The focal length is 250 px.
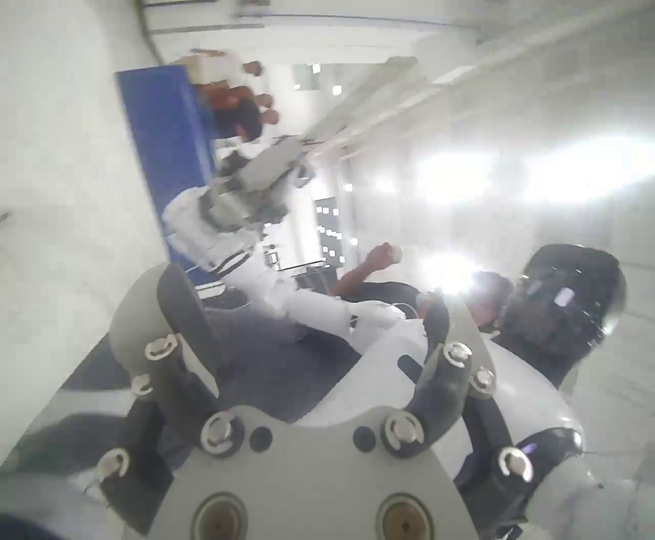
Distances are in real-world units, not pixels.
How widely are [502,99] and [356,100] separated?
3.17 meters

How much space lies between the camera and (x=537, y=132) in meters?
3.27

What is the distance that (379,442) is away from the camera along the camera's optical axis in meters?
0.06

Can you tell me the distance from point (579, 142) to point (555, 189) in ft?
2.13

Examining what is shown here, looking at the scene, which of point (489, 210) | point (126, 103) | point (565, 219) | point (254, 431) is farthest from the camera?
point (489, 210)

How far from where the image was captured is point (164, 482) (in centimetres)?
6.4

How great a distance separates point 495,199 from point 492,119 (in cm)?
126.1

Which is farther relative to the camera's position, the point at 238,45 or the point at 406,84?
the point at 406,84

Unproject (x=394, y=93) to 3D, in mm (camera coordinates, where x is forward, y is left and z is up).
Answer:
(4832, -1562, 3574)

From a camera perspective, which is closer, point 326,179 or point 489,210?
point 489,210

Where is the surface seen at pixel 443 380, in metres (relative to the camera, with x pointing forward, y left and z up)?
(0.074, -0.039, -0.034)

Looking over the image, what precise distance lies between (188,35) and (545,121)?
5254mm

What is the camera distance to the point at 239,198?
0.26 m

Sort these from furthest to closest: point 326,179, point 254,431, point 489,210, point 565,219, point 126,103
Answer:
point 326,179 → point 489,210 → point 565,219 → point 126,103 → point 254,431

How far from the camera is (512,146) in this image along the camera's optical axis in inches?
141.25

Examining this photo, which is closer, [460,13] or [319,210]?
[460,13]

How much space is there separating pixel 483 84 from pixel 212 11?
4.32 meters

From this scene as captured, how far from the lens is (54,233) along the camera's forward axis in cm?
27.8

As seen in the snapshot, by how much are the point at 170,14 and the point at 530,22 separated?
16.478ft

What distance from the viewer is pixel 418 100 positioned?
473.1 cm

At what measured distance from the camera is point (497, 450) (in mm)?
64

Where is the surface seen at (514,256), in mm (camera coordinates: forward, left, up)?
(3882, -3207, 217)

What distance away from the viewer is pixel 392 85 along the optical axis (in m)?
4.79
